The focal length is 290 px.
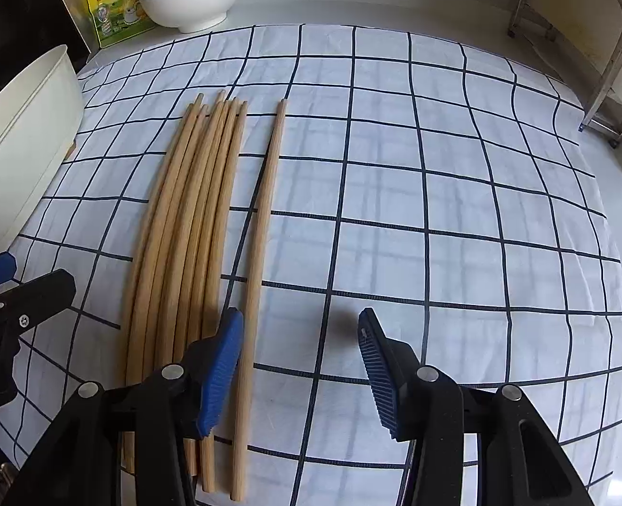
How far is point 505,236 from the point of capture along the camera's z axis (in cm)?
13.9

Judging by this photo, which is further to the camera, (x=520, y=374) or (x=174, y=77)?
(x=174, y=77)

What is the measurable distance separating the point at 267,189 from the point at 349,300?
2.87 inches

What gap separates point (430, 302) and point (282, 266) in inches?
2.85

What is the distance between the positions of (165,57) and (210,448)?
32.7cm

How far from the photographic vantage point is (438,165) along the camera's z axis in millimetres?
160

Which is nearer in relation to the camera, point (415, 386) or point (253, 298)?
point (415, 386)

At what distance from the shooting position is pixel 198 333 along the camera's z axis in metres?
0.124

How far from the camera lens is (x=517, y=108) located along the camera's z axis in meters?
0.180

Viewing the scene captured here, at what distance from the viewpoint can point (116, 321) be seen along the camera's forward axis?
13.0 cm

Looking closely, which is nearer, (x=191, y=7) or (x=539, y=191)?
(x=539, y=191)

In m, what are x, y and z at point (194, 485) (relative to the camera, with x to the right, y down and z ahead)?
(-0.052, 0.108, 0.095)

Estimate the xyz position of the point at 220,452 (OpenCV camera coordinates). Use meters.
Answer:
(-0.040, 0.090, 0.104)

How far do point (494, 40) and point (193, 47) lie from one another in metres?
0.368

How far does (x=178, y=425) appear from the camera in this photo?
0.197ft

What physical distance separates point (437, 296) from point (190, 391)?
0.112 metres

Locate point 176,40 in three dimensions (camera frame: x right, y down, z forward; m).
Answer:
(-0.139, -0.223, 0.224)

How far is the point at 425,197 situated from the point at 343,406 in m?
0.114

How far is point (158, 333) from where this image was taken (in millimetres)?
121

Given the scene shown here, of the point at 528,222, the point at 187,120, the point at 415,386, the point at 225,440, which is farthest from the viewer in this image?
the point at 187,120

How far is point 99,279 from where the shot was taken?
0.139 m

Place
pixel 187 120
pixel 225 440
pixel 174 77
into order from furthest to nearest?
pixel 174 77, pixel 187 120, pixel 225 440

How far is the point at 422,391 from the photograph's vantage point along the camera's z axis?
0.229 ft
